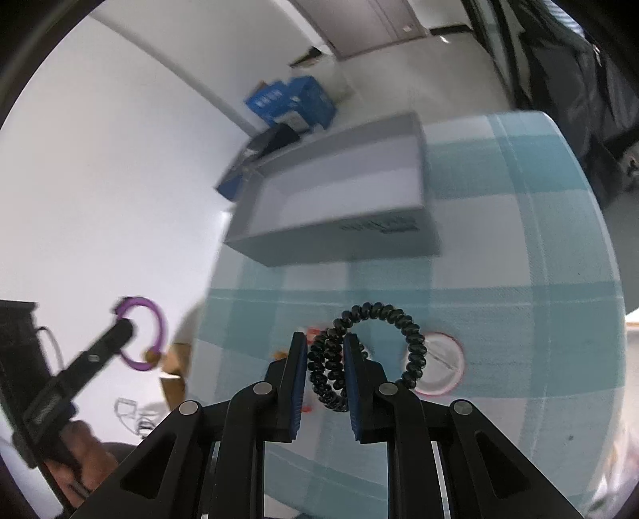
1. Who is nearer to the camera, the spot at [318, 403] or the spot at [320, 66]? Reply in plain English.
Between the spot at [318, 403] and the spot at [320, 66], the one that comes first in depth is the spot at [318, 403].
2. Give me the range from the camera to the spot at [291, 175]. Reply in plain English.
The spot at [291, 175] appears at a camera distance of 245 millimetres.
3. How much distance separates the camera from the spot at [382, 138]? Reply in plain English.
The image puts the spot at [382, 138] at a depth of 178 millimetres.
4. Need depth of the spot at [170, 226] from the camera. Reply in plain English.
Looking through the camera, the spot at [170, 226] is about 805 millimetres away.
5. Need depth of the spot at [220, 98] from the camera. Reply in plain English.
The z-distance from the camera to the spot at [220, 98] is 898 millimetres.
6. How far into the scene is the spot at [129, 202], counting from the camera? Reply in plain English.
Along the camera's viewing axis, the spot at [129, 202] is 652 millimetres out.
